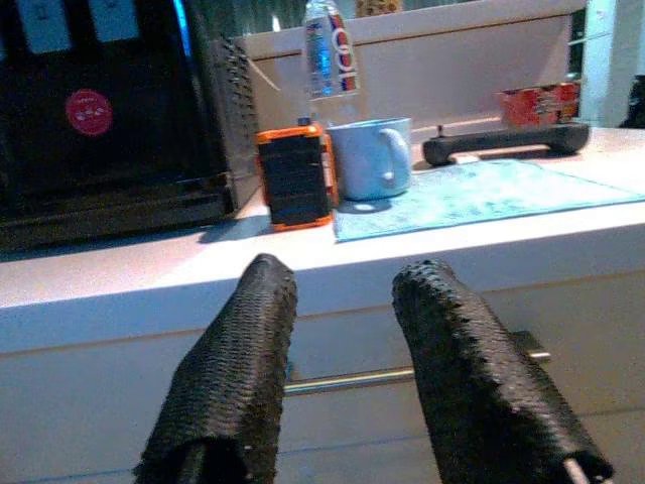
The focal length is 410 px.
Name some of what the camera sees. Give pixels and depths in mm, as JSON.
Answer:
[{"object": "bottle", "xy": [329, 56], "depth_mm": 613}]

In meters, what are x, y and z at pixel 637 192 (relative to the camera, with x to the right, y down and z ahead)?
(0.246, -0.037, 0.314)

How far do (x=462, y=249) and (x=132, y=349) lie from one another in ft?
0.795

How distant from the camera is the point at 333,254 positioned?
287mm

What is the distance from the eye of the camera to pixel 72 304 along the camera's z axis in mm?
281

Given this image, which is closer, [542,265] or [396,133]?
[542,265]

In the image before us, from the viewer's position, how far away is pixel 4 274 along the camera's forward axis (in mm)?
364

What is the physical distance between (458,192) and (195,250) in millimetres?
250

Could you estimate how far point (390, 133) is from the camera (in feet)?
1.247

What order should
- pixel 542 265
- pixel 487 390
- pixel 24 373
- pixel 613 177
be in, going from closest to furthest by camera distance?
pixel 487 390
pixel 542 265
pixel 24 373
pixel 613 177

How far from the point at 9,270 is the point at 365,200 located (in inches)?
13.46

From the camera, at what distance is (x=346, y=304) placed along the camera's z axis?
0.277 meters

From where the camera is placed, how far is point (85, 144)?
0.396 meters

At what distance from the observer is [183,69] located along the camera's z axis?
1.228 feet

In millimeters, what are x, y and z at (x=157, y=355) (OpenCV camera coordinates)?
(-120, 85, 295)

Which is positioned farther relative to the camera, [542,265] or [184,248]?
[184,248]

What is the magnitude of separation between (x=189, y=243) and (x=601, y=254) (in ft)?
1.062

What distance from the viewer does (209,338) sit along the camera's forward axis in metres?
0.069
